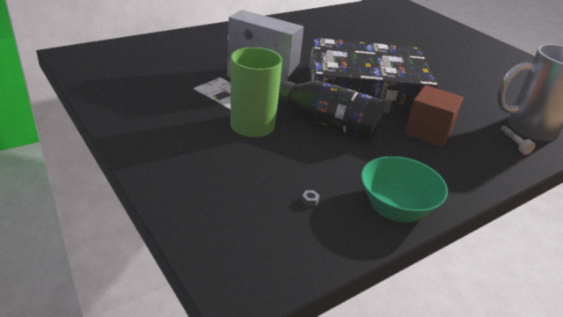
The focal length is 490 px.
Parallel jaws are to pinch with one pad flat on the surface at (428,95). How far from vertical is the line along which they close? 0°
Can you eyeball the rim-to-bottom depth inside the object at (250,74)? 9.3 centimeters
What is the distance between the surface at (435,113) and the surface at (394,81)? 8.0 centimeters
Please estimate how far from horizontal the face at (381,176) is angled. 62°
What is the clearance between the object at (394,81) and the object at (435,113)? 0.5 centimeters
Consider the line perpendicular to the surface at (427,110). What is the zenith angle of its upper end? 89°
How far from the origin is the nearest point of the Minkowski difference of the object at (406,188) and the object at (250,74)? 14.4 centimeters
